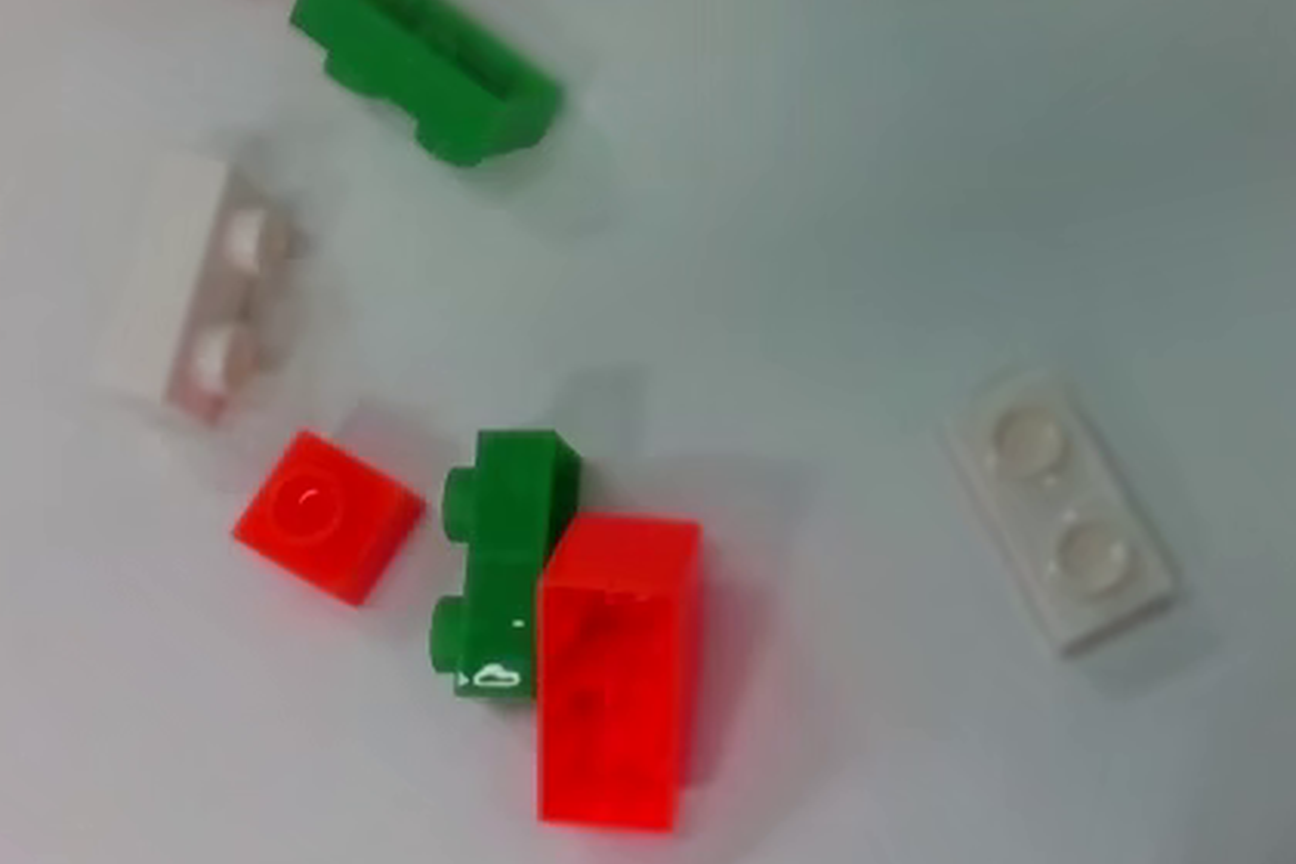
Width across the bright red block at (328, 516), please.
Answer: Around 1.7 centimetres
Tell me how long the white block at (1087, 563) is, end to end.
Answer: Around 3.3 centimetres
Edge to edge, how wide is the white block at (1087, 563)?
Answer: Around 1.6 centimetres
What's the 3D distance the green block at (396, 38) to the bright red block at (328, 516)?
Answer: Around 6.0 centimetres
